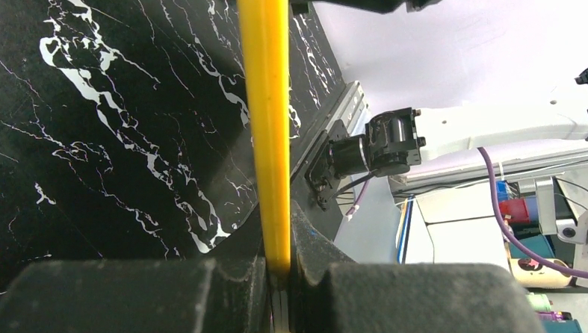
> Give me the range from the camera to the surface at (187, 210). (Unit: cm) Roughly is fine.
about 28 centimeters
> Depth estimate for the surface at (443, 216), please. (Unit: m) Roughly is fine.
about 3.46 meters
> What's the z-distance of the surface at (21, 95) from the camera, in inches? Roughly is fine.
about 7 inches
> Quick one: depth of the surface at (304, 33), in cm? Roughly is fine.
about 58 centimeters
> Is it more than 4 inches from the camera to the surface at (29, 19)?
yep
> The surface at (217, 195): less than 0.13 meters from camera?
nope
